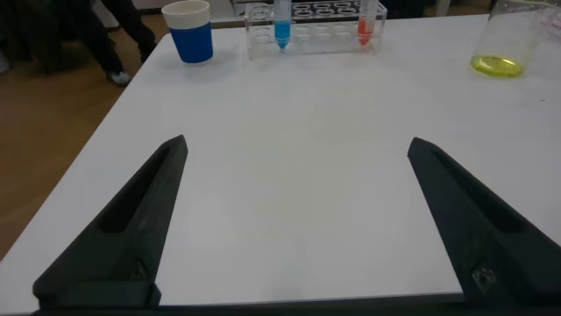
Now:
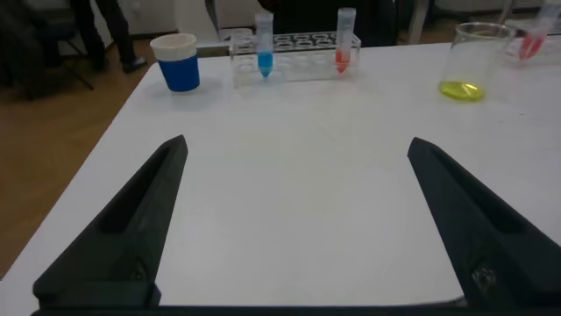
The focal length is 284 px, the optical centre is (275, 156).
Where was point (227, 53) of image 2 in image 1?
[242, 27]
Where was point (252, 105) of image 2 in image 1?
[268, 78]
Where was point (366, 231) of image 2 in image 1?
[387, 213]
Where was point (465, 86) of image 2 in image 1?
[501, 61]
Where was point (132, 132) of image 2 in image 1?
[143, 103]
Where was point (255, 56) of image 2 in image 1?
[272, 26]
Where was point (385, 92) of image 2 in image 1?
[411, 67]
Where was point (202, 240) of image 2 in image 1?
[213, 216]
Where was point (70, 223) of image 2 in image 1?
[79, 194]
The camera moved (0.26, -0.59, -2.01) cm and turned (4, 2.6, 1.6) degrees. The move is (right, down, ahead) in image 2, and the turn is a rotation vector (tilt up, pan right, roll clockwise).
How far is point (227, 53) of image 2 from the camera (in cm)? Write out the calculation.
In image 1: (242, 27)
Lens distortion: small
Corrected for the turn = (242, 27) rotated by (-4, -2.6, -1.6) degrees = (227, 51)
Parallax in y = 51 - 53 = -2 px, too small to triangulate
Depth ≈ 206.8 cm
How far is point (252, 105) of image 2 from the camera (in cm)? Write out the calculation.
In image 1: (268, 78)
Lens distortion: small
Corrected for the turn = (268, 78) rotated by (-4, -2.6, -1.6) degrees = (253, 99)
Parallax in y = 99 - 105 = -6 px, too small to triangulate
Depth ≈ 48.5 cm
